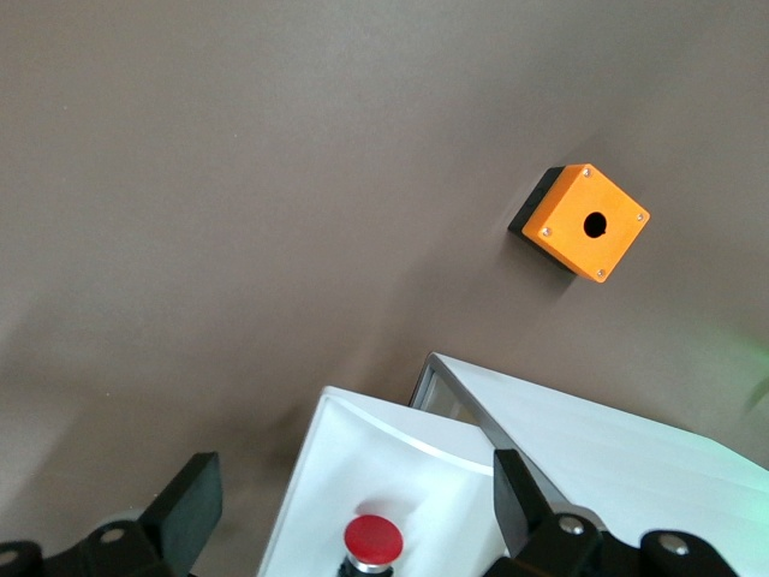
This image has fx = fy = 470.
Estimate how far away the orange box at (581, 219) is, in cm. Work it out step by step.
Actual span ≈ 9.7 cm
Edge pixels: (535, 186), (626, 251)
Span in pixels = √((626 − 535)² + (251 − 186)²) = 112 px
Depth = focal length × actual span / span in pixels = 470 × 9.7 / 112 = 40.7 cm
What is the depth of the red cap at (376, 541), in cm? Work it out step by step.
Actual span ≈ 3.7 cm
Edge pixels: (347, 527), (399, 553)
Span in pixels = √((399 − 347)² + (553 − 527)²) = 58 px
Depth = focal length × actual span / span in pixels = 470 × 3.7 / 58 = 30.0 cm
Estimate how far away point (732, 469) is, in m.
0.41
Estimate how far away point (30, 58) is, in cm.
35.3
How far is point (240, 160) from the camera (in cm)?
39.2
